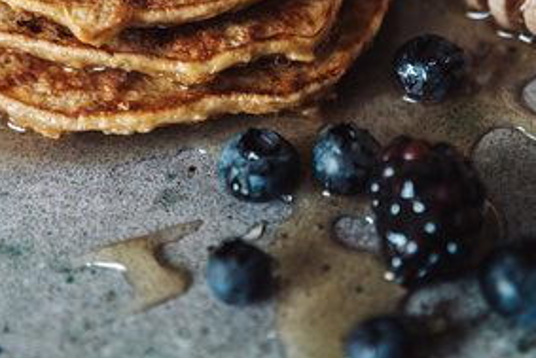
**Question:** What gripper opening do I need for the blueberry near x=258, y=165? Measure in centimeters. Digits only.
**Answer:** 1.4

